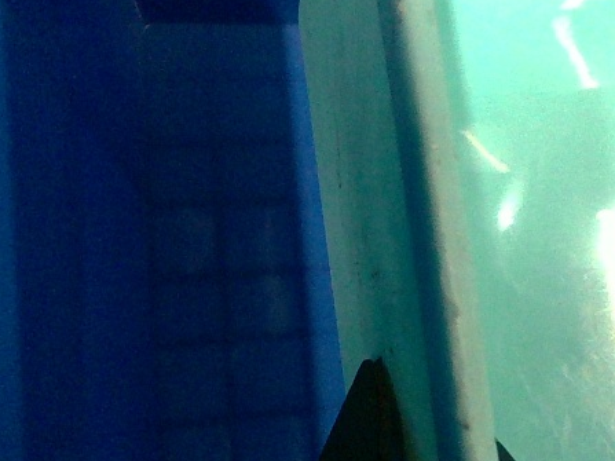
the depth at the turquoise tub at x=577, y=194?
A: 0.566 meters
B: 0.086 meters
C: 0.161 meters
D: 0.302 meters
C
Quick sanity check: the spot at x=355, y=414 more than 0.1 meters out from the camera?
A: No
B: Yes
A
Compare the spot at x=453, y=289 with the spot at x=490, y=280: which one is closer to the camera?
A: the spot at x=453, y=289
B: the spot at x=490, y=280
A
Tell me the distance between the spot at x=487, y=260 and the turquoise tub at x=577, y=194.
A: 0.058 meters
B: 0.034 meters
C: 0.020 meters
B
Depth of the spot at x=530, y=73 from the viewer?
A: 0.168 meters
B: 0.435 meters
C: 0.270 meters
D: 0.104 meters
A
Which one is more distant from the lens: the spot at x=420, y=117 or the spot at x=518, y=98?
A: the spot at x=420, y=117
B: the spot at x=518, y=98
B
